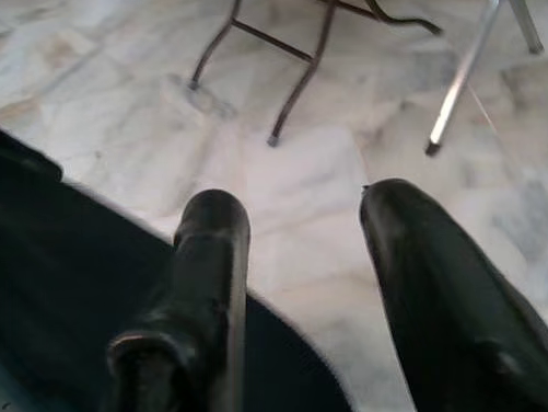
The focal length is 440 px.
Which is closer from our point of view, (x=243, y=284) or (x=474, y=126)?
(x=243, y=284)

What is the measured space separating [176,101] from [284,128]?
0.38 meters

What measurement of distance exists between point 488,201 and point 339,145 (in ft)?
1.14

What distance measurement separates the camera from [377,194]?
96mm

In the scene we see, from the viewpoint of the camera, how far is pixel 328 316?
81.6 cm

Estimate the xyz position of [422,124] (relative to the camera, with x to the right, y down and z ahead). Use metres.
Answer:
(0.351, -0.193, 1.037)

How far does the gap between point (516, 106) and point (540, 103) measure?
0.05m

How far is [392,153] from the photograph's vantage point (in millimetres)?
1002

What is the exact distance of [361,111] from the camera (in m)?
1.11

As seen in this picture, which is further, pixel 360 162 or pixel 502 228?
pixel 360 162

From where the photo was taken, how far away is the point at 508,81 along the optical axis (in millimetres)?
1063

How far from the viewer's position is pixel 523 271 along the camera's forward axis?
2.595ft

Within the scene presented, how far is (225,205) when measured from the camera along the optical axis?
91 mm

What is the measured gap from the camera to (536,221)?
2.754ft

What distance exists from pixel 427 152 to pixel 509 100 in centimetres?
25.1

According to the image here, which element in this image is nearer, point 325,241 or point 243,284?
point 243,284

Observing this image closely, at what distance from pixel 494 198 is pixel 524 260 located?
0.450 feet

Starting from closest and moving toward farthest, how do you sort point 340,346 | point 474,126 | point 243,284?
point 243,284 < point 340,346 < point 474,126

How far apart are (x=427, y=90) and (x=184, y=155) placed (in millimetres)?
645

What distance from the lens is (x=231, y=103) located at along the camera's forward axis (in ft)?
4.08

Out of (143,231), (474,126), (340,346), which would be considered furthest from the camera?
(474,126)

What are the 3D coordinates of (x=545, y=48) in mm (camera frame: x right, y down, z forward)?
(689, -399, 1108)

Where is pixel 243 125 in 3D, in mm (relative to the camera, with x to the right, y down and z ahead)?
(-83, -216, 1172)
